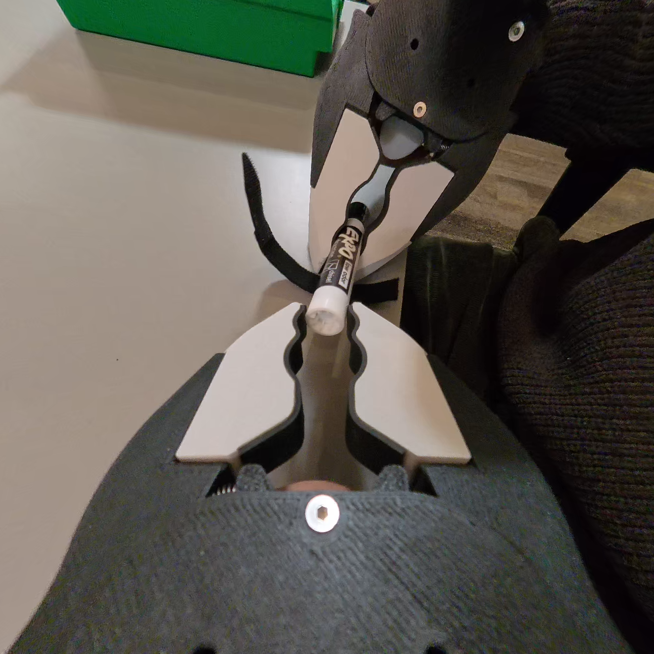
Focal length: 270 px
Operator: am i right that the spot at (371, 409) is further from camera than the spot at (75, 211)
True or false?
Robot: false
Operator: Tell me which of the spot at (428, 174) and the spot at (643, 138) sits nearer to the lens.
Robot: the spot at (428, 174)
Operator: Please report the distance between the lens and the spot at (94, 556). (in inches) Write numbers in words.
Robot: two inches
Operator: What's the range from the camera to the spot at (394, 311)? (in inches) Write numbers in words.
Robot: eight inches
Operator: Estimate the true distance between the spot at (394, 311) and the spot at (371, 409). (in inches) Write numbers in words.
Robot: five inches
Operator: camera to the spot at (648, 206) distance pls
(in inches) Write numbers in words.
Robot: fifty-eight inches
Operator: Checking: how far is the spot at (428, 174) from the spot at (94, 556)? (in inches) Write numbers in words.
Robot: seven inches
